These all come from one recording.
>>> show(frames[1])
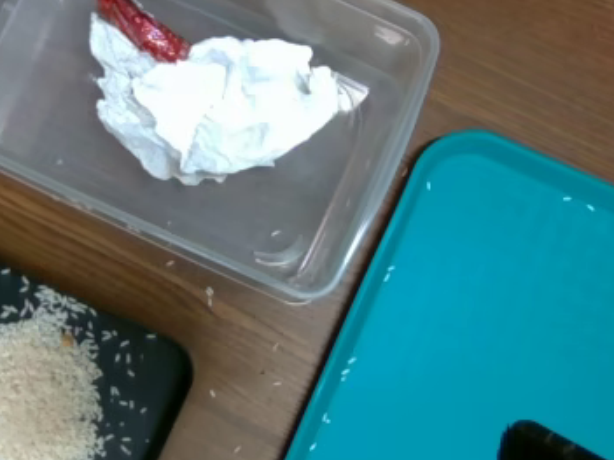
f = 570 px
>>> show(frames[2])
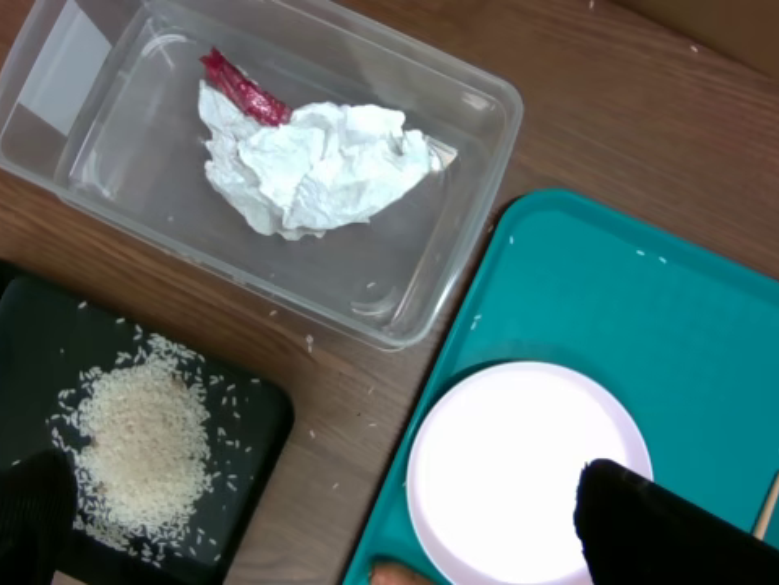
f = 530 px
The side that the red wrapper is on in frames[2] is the left.
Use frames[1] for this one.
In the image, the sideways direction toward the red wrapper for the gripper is left.
